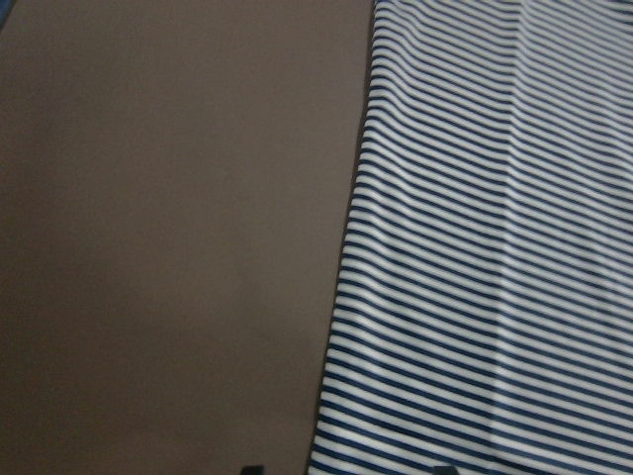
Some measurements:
Q: Depth to pixel (605, 427), please.
(A) 23.5 cm
(B) 5.4 cm
(C) 11.3 cm
A: A
Q: What's the distance between pixel (314, 401) and pixel (260, 420)?
(A) 3.6 cm
(B) 2.5 cm
A: B
Q: What is the distance between the camera and pixel (186, 230)?
(A) 2.7 cm
(B) 21.4 cm
(C) 10.8 cm
(D) 5.4 cm
A: B
Q: Work out how far pixel (605, 427) is from pixel (307, 234).
(A) 35.5 cm
(B) 18.3 cm
A: B
Q: Quick check: how far is pixel (186, 230) from pixel (5, 149)?
(A) 8.8 cm
(B) 25.4 cm
(C) 43.0 cm
(D) 15.0 cm
A: A
Q: Let me know the depth of pixel (5, 149).
(A) 29.8 cm
(B) 20.7 cm
(C) 43.0 cm
A: B
